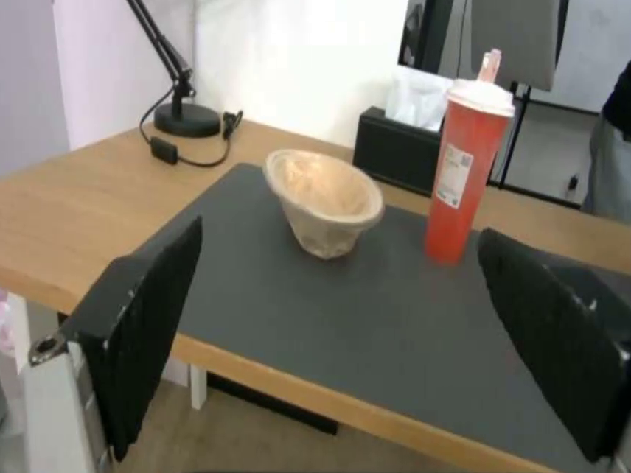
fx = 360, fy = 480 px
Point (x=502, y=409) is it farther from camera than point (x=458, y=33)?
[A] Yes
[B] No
[B]
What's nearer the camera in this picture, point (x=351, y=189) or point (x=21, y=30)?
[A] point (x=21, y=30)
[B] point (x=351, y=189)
[B]
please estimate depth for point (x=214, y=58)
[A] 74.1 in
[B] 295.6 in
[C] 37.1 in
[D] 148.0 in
[C]
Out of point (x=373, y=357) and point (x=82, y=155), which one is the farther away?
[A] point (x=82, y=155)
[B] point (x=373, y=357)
[A]
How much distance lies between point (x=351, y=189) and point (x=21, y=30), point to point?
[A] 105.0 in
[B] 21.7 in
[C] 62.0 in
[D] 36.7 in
[D]
